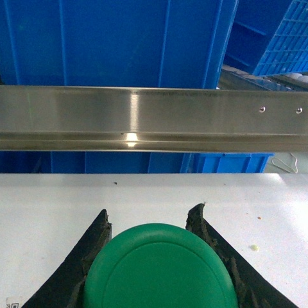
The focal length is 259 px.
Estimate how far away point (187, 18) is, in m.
0.332
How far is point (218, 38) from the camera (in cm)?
35.4
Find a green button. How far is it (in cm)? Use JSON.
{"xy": [159, 269], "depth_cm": 6.5}
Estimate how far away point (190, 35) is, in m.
0.344
